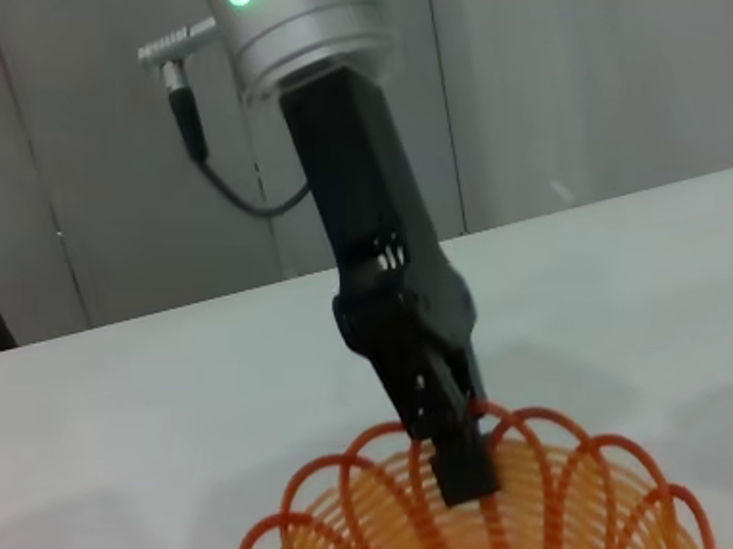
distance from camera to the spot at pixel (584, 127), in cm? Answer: Roughly 136.5 cm from the viewpoint.
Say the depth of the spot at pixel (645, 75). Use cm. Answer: Approximately 118.6 cm.
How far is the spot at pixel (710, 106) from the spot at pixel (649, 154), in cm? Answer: I'd say 15.2 cm.
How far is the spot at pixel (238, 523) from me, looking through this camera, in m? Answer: About 0.526 m.
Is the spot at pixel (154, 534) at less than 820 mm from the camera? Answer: yes
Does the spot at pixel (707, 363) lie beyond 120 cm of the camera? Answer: no
